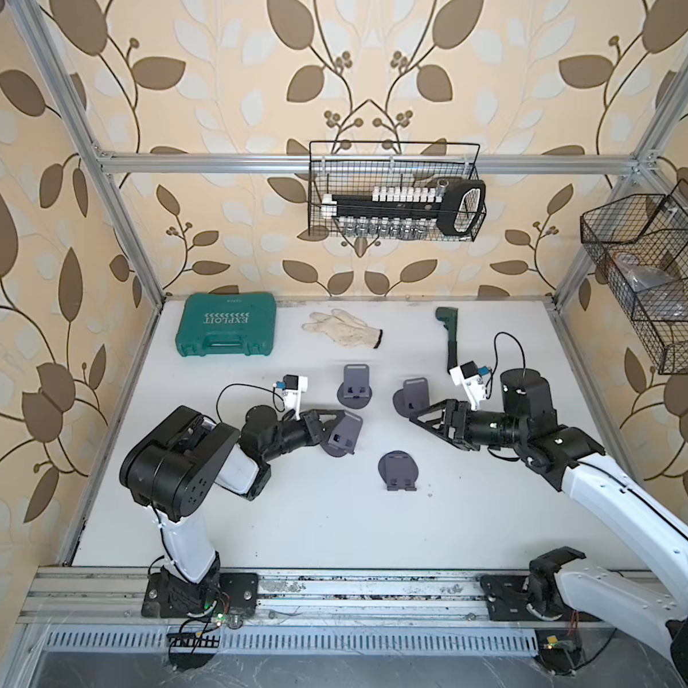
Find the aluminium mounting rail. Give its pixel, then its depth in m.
(80, 597), 0.769 m
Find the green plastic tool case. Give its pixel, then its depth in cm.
(210, 323), 111.3 cm
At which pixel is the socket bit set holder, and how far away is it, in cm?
(448, 207), 84.5 cm
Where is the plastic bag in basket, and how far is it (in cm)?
(659, 292), 71.0 cm
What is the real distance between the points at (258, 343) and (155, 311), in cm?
40.5
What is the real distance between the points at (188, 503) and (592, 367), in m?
1.08
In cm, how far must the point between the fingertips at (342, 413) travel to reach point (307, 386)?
10.1
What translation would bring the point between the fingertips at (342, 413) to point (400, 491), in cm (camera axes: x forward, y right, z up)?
-3.0, 11.7, -15.3
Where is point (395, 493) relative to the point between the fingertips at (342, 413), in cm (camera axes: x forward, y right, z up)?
-2.1, 10.9, -16.1
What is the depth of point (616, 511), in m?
0.50
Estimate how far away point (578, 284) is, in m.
1.19
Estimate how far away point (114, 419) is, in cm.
104.3
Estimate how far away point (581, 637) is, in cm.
72.0
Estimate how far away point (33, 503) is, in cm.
77.3
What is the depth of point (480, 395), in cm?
72.4
